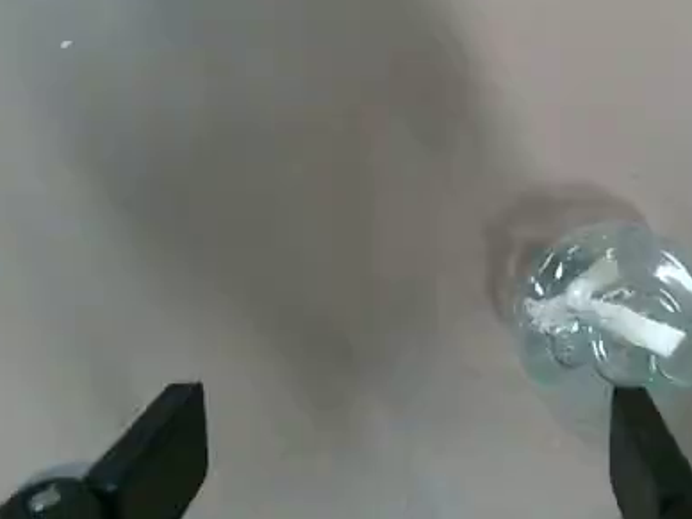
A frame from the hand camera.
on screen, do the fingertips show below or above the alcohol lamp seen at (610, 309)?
below
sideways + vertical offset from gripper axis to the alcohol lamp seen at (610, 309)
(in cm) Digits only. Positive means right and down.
7.5, 2.6
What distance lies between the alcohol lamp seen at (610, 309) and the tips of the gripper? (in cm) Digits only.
16.1
